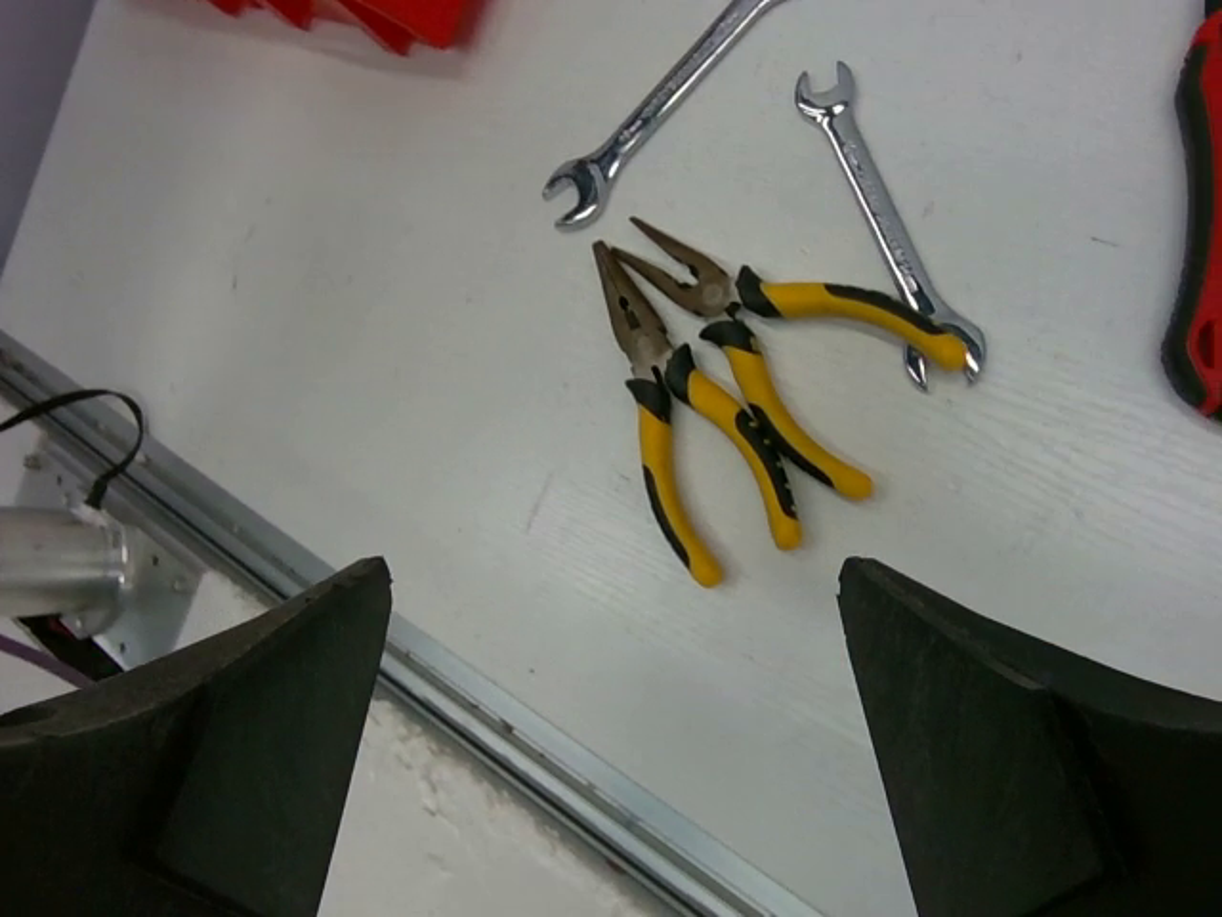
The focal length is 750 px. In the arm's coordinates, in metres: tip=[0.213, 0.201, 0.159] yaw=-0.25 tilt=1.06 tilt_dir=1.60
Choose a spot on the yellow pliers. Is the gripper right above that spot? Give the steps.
Yellow pliers: pixel (663, 367)
Spot straight below the gripper: (801, 578)
Error right in the picture ≈ -0.052 m
Error up in the picture ≈ 0.090 m
Picture right, in the arm's axes = (cos(yaw), sin(yaw)) = (cos(-0.25), sin(-0.25)) = (0.969, -0.247)
Picture up, in the arm's axes = (-sin(yaw), cos(yaw)) = (0.247, 0.969)
Move = error right × picture right + error up × picture up = -0.052 × (0.969, -0.247) + 0.090 × (0.247, 0.969) = (-0.028, 0.100) m
New position = tip + move = (0.213, 0.201) + (-0.028, 0.100) = (0.185, 0.301) m
Length of the move = √((-0.028)² + 0.100²) = 0.104 m
Lined up (within 0.02 m)? 0.104 ≥ 0.02, so no
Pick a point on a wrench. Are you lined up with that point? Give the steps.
Wrench: pixel (829, 109)
Spot straight below the gripper: (801, 578)
Error right in the picture ≈ 0.023 m
Error up in the picture ≈ 0.193 m
Picture right, in the arm's axes = (cos(yaw), sin(yaw)) = (cos(-0.25), sin(-0.25)) = (0.969, -0.247)
Picture up, in the arm's axes = (-sin(yaw), cos(yaw)) = (0.247, 0.969)
Move = error right × picture right + error up × picture up = 0.023 × (0.969, -0.247) + 0.193 × (0.247, 0.969) = (0.070, 0.181) m
New position = tip + move = (0.213, 0.201) + (0.070, 0.181) = (0.283, 0.382) m
Length of the move = √(0.070² + 0.181²) = 0.194 m
Lined up (within 0.02 m)? 0.194 ≥ 0.02, so no
